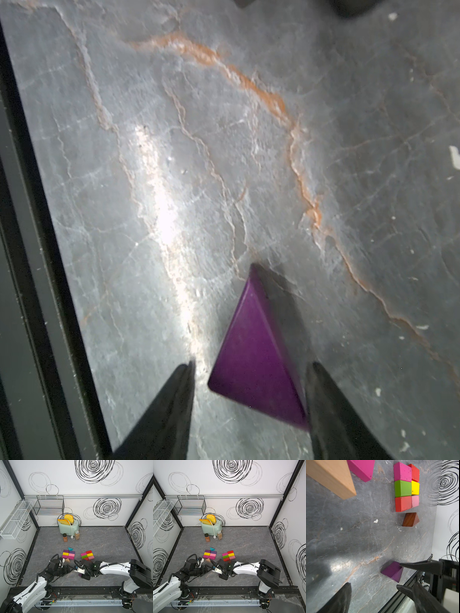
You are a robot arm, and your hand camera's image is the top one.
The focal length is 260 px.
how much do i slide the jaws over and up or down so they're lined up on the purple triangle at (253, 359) Right: 0.1 cm; up: 0.4 cm
